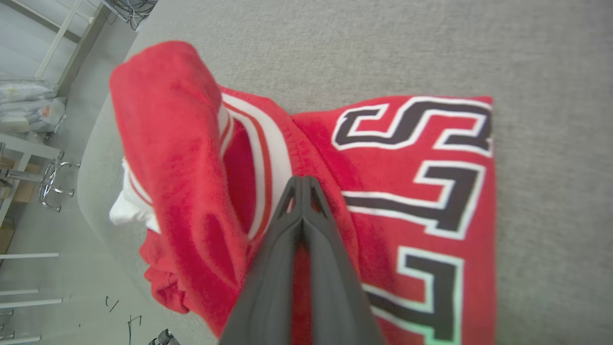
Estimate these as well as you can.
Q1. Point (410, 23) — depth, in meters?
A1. Roughly 0.135 meters from the viewpoint.

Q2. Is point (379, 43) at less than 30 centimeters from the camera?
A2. yes

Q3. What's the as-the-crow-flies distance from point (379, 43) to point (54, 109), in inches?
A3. 118.7 inches or so.

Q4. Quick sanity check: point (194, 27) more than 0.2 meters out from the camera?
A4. yes

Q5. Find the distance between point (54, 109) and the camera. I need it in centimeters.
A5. Roughly 203.0 centimeters from the viewpoint.

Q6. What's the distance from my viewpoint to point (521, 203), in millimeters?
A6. 89 millimeters, roughly.

